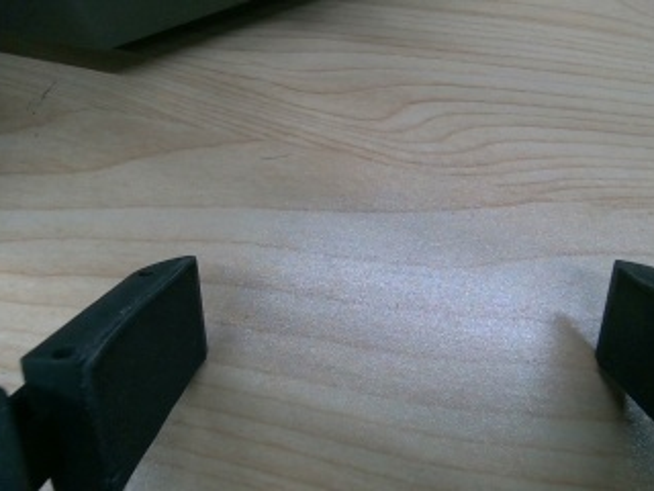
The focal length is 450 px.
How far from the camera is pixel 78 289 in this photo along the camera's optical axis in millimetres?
142

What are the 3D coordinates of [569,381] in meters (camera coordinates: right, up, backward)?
(0.067, -0.037, -0.117)

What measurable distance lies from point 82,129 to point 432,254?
5.34 inches

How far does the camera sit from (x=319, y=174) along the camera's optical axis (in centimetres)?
15.4

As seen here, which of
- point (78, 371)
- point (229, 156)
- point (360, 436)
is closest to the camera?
point (78, 371)

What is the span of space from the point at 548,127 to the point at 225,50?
13.0 cm

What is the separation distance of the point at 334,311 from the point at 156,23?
0.415ft

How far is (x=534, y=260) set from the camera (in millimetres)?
133

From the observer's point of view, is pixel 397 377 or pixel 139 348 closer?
pixel 139 348

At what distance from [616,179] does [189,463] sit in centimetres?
15.6

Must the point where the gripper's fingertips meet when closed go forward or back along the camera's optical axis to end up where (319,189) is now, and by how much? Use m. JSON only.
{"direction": "forward", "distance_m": 0.040}

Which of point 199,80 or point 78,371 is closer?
point 78,371

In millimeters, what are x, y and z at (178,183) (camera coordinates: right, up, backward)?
(-50, 21, -157)

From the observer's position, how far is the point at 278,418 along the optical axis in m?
0.12

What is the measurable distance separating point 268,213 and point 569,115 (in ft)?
0.38

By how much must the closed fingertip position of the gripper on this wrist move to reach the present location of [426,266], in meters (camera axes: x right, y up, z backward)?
(0.013, 0.000, -0.024)

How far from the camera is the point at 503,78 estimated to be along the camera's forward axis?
0.550 ft

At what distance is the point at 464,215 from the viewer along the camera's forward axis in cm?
14.2

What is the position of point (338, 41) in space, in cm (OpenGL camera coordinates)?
(0.5, 8.4, -18.2)

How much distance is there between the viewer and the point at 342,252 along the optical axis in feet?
0.46

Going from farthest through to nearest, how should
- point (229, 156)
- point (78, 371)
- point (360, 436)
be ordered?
point (229, 156) → point (360, 436) → point (78, 371)

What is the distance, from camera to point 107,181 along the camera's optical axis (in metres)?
0.16

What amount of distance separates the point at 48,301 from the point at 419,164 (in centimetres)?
12.5

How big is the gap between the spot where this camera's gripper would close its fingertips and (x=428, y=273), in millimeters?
27

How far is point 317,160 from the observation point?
0.16 meters

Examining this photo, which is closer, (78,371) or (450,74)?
(78,371)

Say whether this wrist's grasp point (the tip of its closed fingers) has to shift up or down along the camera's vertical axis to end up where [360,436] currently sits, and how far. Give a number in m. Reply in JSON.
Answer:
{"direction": "down", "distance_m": 0.043}
